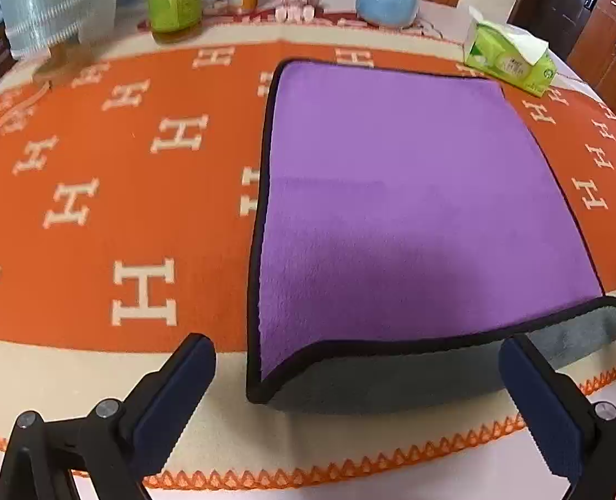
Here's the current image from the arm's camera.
Distance (pixel (353, 154), pixel (163, 128)) (m):
0.177
pixel (64, 239) z-depth (m):
0.215
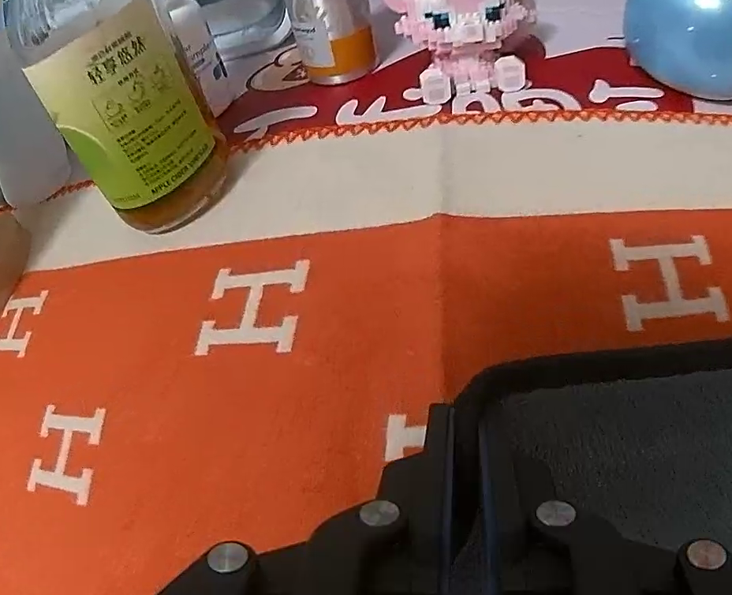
Distance (pixel (665, 420), pixel (408, 537)) (m):
0.104
pixel (218, 443) z-depth (m):
0.173
